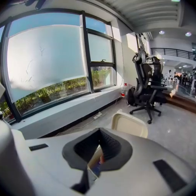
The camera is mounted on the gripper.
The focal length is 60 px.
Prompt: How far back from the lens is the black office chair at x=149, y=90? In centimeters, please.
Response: Roughly 76.7cm.

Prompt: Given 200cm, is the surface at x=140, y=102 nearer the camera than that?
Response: Yes.

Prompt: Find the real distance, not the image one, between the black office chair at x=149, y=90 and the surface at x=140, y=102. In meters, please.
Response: Roughly 0.467m.

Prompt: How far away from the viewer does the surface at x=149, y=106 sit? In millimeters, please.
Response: Roughly 849mm.

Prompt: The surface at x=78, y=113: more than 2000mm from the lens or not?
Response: No.

